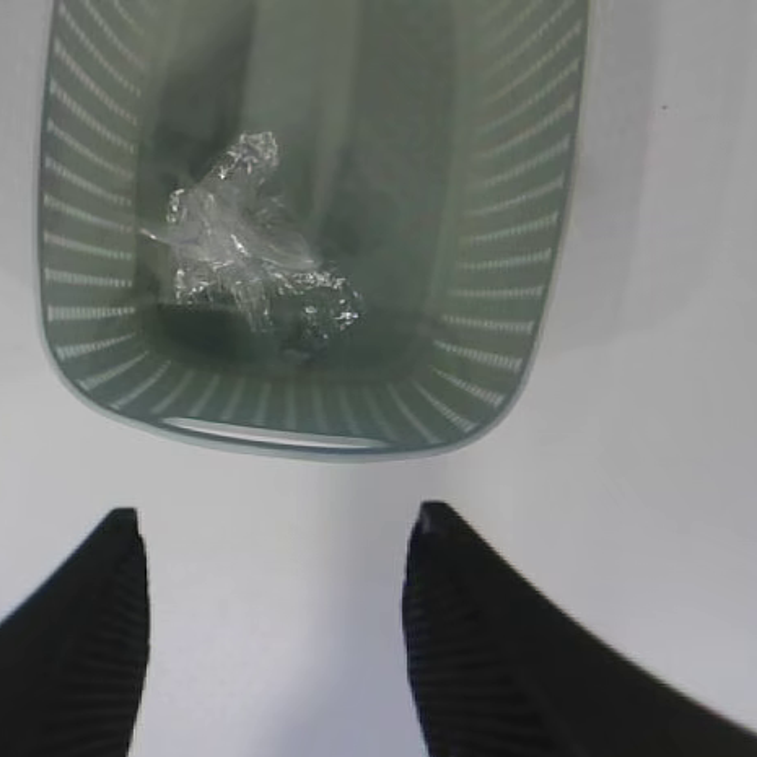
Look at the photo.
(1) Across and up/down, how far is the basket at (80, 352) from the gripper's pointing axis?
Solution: 0.058 m to the left, 0.028 m down
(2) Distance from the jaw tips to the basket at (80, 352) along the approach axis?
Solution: 0.132 m
